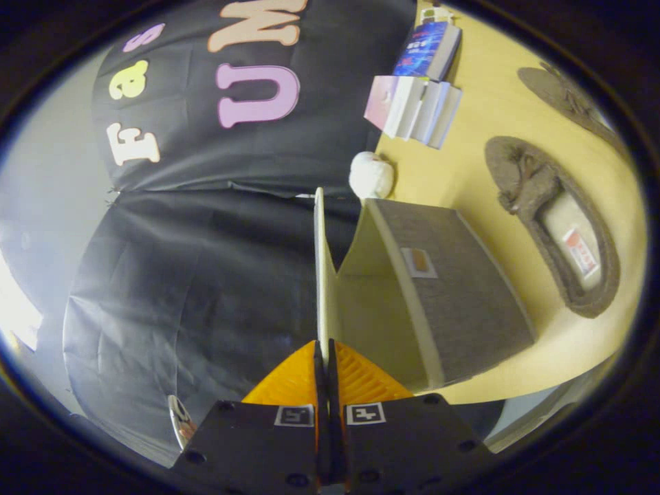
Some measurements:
[request] What is the true 3D distance from the surface at (470, 119) to the surface at (264, 236) in cm? Digits only.
[reply] 77.7
[request] Point to the yellow table, then give the depth in cm.
[reply] (483, 137), 25.3 centimeters
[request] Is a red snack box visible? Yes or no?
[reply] no
[request] Roughly how far is the surface at (414, 117) from the surface at (307, 250) in the actual scene in cm? Digits only.
[reply] 62.2
[request] Locate the grey fabric box and estimate the distance from the camera (cm).
[reply] (461, 295), 18.2 centimeters
